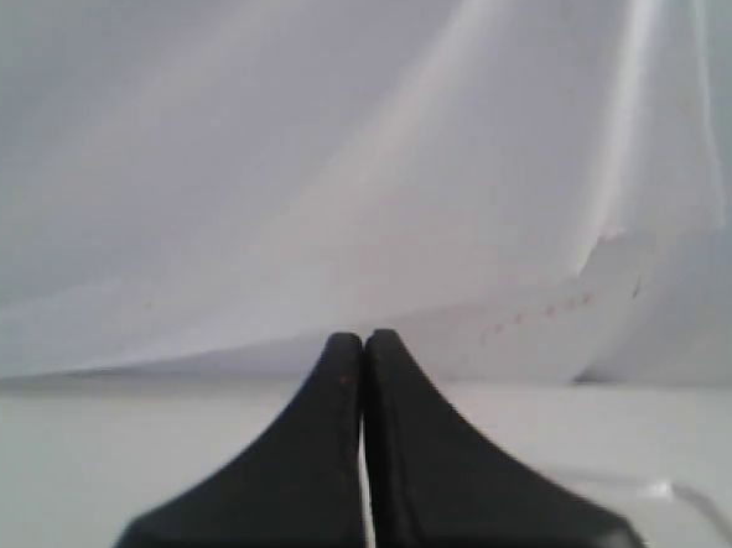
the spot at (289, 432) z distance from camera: 3.3 inches.
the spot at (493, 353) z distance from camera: 27.6 inches.
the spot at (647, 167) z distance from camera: 24.8 inches.
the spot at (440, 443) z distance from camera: 3.1 inches.
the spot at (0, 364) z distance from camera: 23.7 inches.
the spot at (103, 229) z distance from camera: 22.2 inches.
